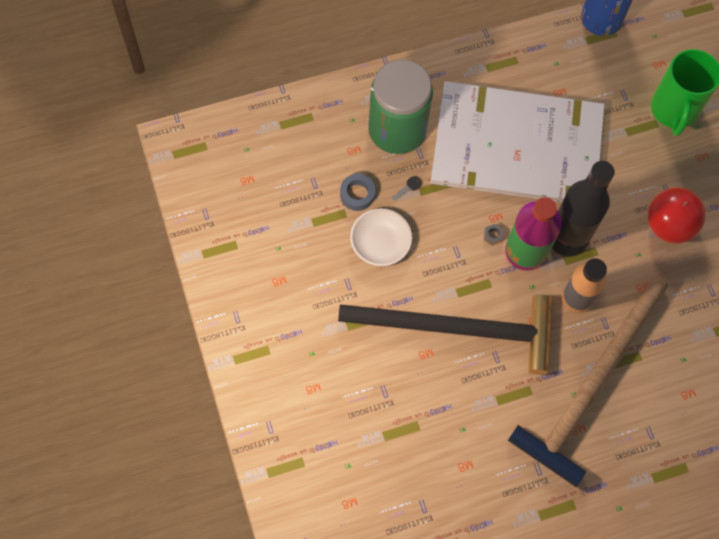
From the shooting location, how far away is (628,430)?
1605 millimetres

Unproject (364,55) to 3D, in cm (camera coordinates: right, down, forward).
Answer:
(1.2, -52.6, 285.6)

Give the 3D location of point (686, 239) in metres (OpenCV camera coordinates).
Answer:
(0.465, -0.043, 1.658)

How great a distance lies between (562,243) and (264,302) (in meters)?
0.43

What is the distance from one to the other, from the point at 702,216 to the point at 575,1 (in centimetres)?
140.8

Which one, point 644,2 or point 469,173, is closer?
point 469,173

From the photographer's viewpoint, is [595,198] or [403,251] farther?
[403,251]

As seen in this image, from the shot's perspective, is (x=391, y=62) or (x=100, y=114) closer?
(x=391, y=62)

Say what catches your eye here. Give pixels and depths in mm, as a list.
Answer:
- hammer (466,326): 1625 mm

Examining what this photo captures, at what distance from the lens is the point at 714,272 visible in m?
1.69

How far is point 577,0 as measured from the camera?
2924mm

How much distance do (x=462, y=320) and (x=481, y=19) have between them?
145.6 centimetres

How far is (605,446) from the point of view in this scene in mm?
1597

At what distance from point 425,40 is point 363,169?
1.23 m

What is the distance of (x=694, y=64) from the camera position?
1723 millimetres

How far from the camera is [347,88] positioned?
177.6cm

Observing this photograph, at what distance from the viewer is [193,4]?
9.490ft

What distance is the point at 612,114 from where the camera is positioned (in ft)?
5.81
